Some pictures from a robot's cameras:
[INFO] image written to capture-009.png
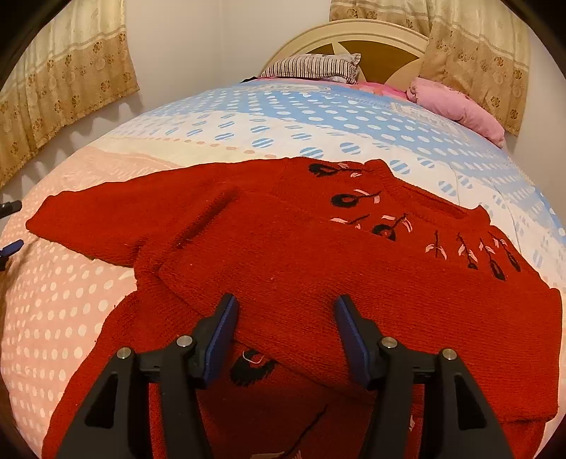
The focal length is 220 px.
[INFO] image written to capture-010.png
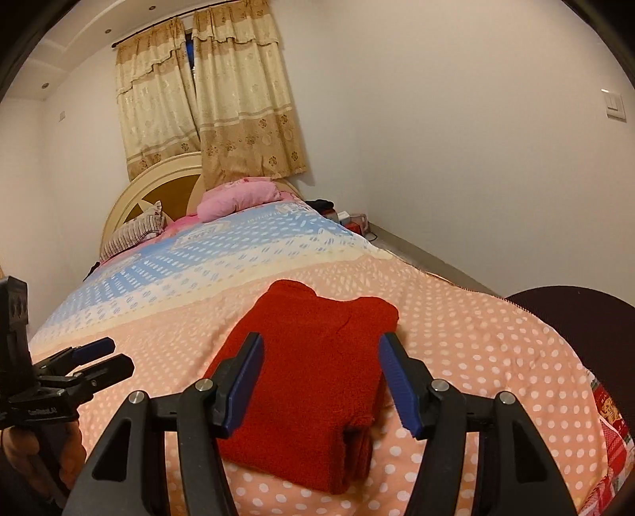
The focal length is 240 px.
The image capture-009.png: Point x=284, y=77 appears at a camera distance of 44.6 inches.
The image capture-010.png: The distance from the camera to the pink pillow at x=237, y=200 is 56.3 inches.
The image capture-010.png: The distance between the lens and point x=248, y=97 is 60.8 inches.
